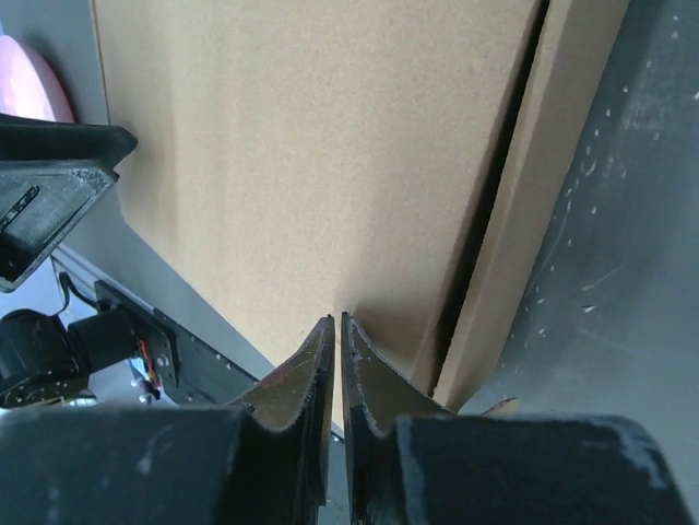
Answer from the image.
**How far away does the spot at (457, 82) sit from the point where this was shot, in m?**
It's 0.111 metres away.

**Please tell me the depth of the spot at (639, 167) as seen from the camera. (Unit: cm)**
Somewhere near 14.7 centimetres.

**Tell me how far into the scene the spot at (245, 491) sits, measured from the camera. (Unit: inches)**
Close to 1.4 inches.

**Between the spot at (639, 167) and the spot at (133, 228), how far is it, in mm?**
The distance is about 290 millimetres.

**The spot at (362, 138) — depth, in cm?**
Approximately 13.7 centimetres.

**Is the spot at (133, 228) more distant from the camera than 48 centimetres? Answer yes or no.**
no

